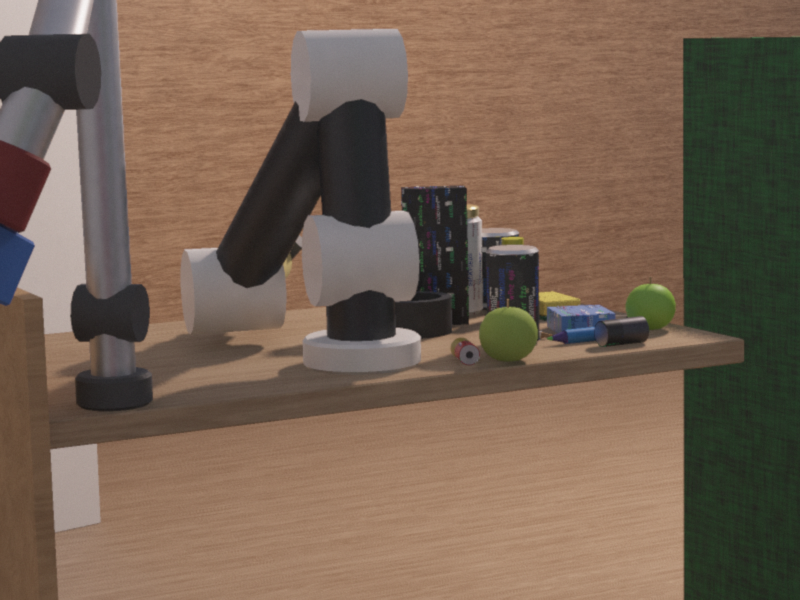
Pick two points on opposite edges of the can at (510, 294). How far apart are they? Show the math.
Actual size ~ 6.4 cm
Edge pixels: (487, 294), (538, 294)
Apparent size = 538 - 487 = 51 px
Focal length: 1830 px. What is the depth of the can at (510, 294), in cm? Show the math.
Distance from the camera = focal length * actual size / apparent size = 1830 * 6.4 / 51 = 229.6 cm
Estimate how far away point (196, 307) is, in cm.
226.7
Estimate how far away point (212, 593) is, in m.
3.679
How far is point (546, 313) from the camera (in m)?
2.482
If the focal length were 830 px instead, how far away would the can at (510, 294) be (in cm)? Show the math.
Distance from the camera = focal length * actual size / apparent size = 830 * 6.4 / 51 = 104.2 cm
